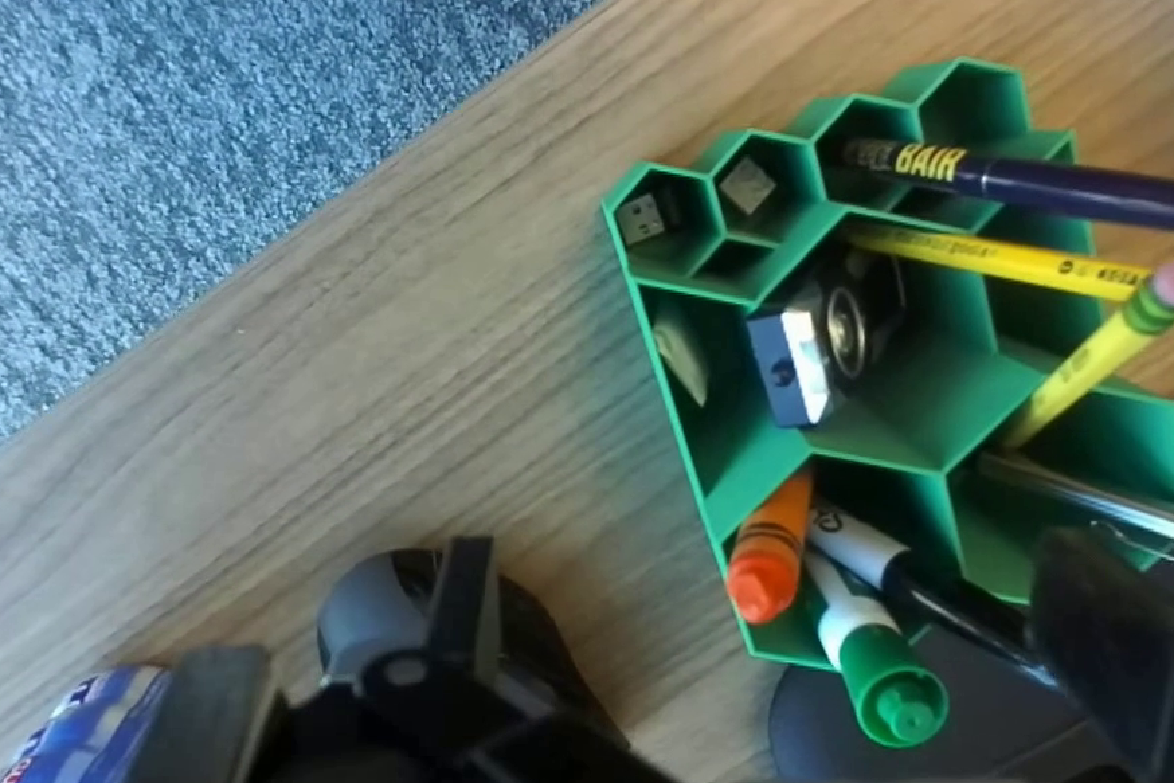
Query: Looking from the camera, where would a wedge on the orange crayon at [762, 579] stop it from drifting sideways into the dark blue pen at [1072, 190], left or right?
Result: right
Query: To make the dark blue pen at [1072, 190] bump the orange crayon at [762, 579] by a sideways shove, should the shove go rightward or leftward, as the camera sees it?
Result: leftward
